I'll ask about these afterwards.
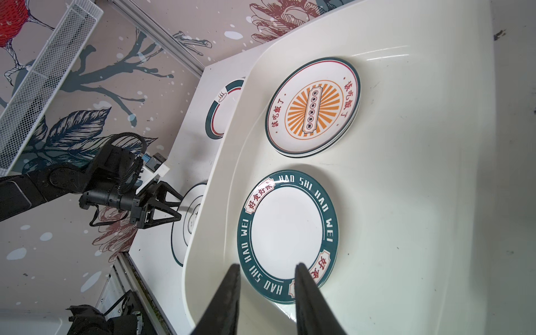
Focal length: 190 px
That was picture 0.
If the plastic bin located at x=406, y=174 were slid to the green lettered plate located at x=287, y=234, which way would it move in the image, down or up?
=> Down.
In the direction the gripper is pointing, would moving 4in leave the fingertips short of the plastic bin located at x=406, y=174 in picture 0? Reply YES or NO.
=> YES.
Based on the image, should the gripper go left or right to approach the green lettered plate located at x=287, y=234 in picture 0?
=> Right.
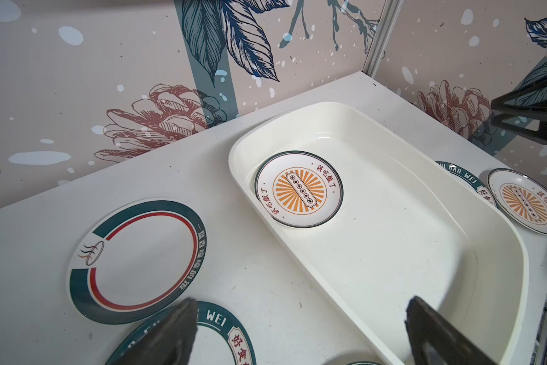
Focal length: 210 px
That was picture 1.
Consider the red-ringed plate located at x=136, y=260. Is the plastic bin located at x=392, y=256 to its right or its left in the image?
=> Right.
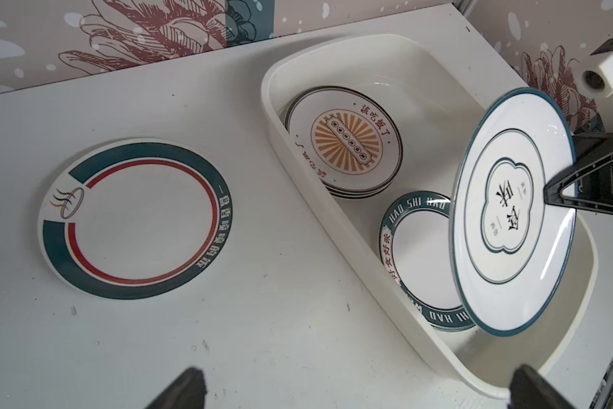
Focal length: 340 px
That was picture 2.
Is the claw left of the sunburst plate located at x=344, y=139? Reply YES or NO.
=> NO.
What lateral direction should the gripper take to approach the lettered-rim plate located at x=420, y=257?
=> Right.
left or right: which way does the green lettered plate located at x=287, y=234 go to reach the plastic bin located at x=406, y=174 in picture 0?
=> Right.
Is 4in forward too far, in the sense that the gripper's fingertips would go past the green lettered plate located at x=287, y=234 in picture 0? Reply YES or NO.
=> NO.
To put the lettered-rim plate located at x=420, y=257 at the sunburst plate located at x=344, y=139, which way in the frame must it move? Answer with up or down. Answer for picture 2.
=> Up.
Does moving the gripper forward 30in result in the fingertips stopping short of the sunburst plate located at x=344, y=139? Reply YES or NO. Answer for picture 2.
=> NO.
